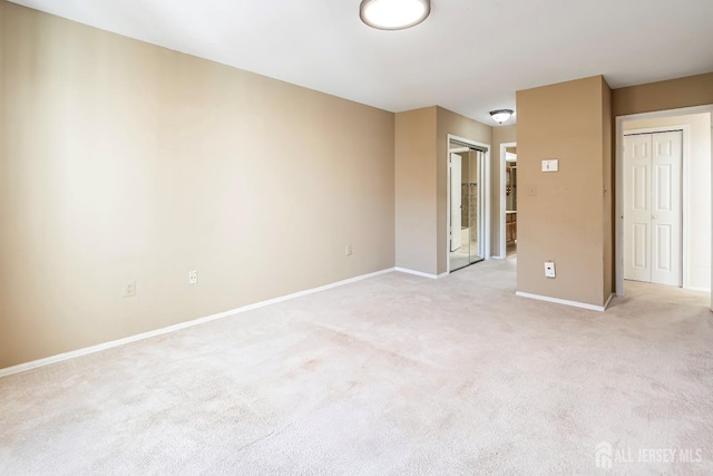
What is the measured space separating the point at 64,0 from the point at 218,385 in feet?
8.71

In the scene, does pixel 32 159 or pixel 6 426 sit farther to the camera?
pixel 32 159

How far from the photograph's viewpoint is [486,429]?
1.88 metres

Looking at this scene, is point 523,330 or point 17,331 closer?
point 17,331

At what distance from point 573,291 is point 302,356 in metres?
2.98

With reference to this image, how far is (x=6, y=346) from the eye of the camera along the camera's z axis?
2.53 m

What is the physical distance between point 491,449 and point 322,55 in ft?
10.4

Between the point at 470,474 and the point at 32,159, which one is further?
the point at 32,159

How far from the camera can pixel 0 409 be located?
2.10 meters

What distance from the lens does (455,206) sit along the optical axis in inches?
242

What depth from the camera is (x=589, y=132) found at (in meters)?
3.82

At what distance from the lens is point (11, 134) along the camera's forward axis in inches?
98.0

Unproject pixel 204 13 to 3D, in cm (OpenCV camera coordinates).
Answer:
(-104, -153, 260)

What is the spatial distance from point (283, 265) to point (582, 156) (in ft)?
11.0

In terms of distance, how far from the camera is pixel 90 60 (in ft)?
9.19

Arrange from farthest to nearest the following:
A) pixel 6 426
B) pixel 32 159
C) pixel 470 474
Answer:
pixel 32 159 → pixel 6 426 → pixel 470 474

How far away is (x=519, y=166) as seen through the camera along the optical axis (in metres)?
4.29

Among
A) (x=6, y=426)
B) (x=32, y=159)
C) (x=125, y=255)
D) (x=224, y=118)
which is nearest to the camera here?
(x=6, y=426)

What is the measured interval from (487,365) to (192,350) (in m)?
2.17

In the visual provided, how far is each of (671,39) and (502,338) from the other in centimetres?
270

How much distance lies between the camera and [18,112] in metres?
2.51

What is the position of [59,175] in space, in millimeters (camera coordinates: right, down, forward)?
(-2102, -442, 2686)

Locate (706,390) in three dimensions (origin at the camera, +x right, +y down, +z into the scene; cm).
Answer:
(205, 89, 222)
